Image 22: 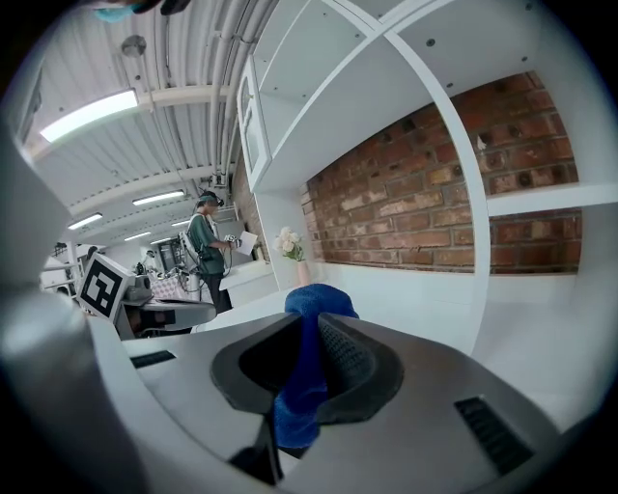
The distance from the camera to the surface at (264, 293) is 121.2cm.
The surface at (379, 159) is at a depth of 43.9cm.
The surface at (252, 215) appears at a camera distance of 208.0cm.
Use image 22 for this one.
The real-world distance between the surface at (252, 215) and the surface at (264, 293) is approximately 129.3cm.
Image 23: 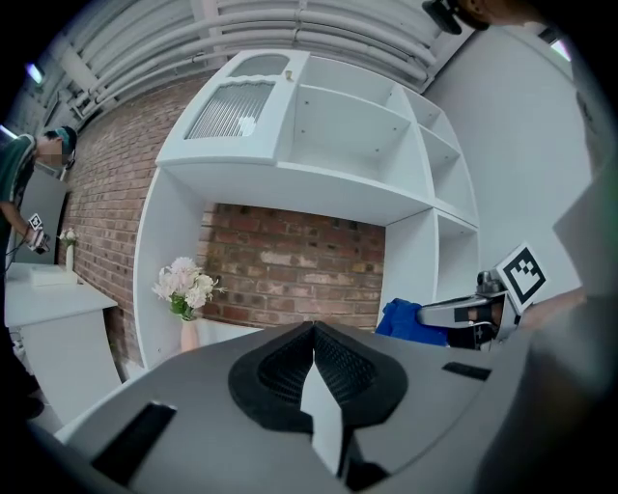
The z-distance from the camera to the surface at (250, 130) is 25.3cm.
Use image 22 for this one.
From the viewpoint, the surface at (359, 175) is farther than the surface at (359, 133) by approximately 17.1cm.
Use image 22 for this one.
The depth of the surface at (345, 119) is 28.2cm.
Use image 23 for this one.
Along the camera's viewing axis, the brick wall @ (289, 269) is 55.3cm out.
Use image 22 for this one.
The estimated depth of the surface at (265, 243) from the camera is 185.1cm.
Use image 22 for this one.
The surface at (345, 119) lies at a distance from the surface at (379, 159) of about 21.8cm.
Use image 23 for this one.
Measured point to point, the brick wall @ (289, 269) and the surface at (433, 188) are 54.2cm apart.
